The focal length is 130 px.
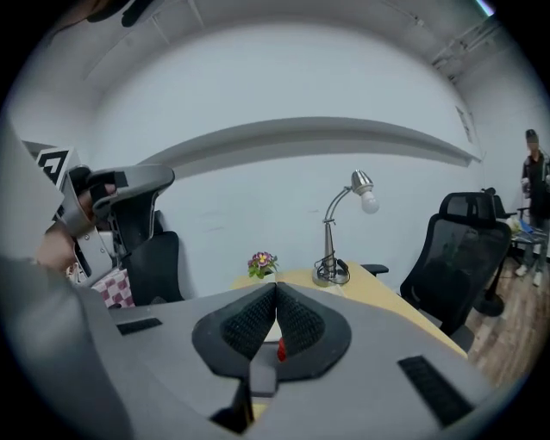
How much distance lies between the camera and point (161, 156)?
25.08 inches

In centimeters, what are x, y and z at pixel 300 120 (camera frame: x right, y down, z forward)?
(13.7, -53.4, 59.4)

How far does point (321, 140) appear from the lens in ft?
2.397

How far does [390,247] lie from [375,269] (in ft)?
1.269

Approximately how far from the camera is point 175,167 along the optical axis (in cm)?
75.7

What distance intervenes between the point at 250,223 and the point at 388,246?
1.011 metres

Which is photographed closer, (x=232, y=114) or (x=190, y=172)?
(x=232, y=114)

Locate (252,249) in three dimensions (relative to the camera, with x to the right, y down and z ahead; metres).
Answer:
(-0.142, 0.183, 0.794)

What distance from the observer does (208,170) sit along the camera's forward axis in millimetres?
757

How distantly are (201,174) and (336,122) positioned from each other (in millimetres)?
895

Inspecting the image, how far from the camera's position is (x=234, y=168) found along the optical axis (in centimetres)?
75.5

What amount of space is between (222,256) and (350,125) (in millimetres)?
1163

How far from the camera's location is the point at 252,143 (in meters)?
0.739

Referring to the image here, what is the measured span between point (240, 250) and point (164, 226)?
2.034 ft

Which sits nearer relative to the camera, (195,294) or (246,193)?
(246,193)

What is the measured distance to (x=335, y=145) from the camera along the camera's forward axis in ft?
2.399

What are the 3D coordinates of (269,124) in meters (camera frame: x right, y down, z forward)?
(-0.030, -0.510, 0.601)

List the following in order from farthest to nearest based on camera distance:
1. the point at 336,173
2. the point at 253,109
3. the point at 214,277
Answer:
the point at 214,277 → the point at 336,173 → the point at 253,109

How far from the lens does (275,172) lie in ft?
2.472

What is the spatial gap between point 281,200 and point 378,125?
2.676ft

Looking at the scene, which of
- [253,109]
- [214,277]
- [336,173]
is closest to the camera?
[253,109]

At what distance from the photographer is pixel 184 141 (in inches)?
22.88
